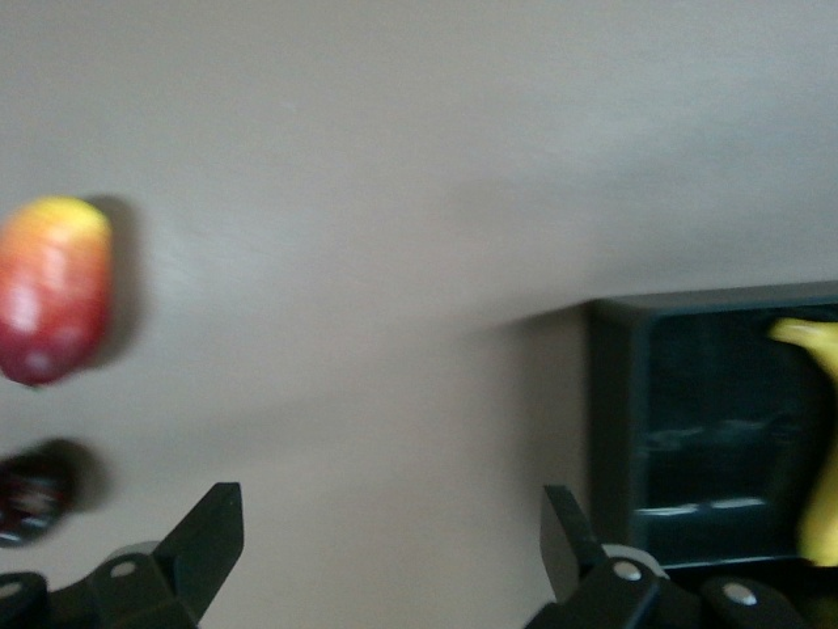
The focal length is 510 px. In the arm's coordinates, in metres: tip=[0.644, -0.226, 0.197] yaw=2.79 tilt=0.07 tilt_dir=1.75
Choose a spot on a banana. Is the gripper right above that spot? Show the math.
Banana: pixel (816, 337)
Where the gripper would land: (398, 365)
Error right in the picture ≈ 0.289 m
Error up in the picture ≈ 0.017 m
Picture right, in the arm's axes = (cos(yaw), sin(yaw)) = (cos(2.79), sin(2.79)) = (-0.939, 0.344)
Picture up, in the arm's axes = (-sin(yaw), cos(yaw)) = (-0.344, -0.939)
Move = error right × picture right + error up × picture up = 0.289 × (-0.939, 0.344) + 0.017 × (-0.344, -0.939) = (-0.277, 0.083) m
New position = tip + move = (0.644, -0.226) + (-0.277, 0.083) = (0.367, -0.143) m
Length of the move = √((-0.277)² + 0.083²) = 0.289 m
Lined up (within 0.02 m)? 0.289 ≥ 0.02, so no
